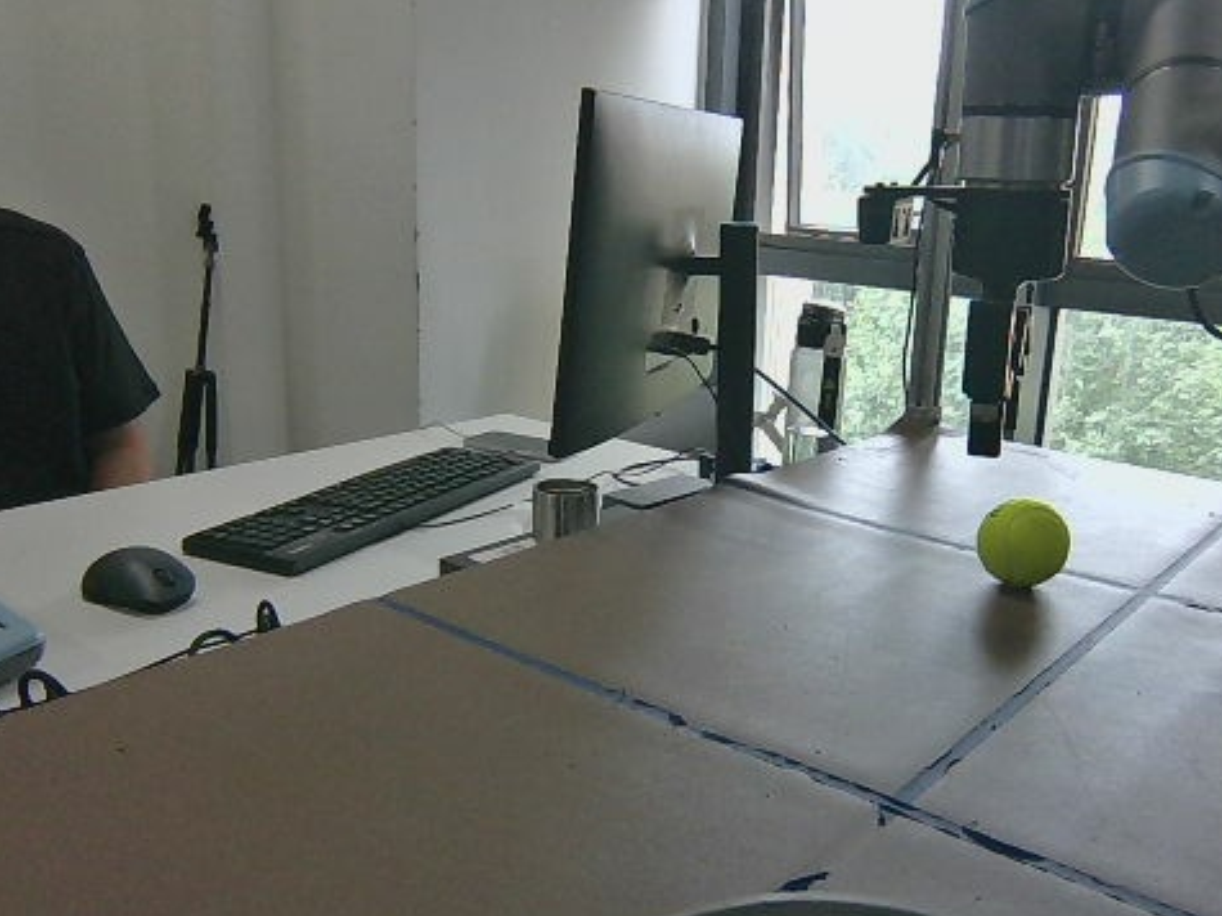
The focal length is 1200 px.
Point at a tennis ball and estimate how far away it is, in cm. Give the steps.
Location: (1020, 533)
Edges: (978, 544), (1068, 544)
Size in the image = 1068 − 978 = 90 px
Physical size ≈ 6.5 cm
Distance from the camera = focal length × physical size / size in the image = 1200 × 6.5 / 90 = 86.7 cm
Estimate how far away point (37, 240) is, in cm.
137.1
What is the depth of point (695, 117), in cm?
124.1
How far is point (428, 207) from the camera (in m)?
2.357
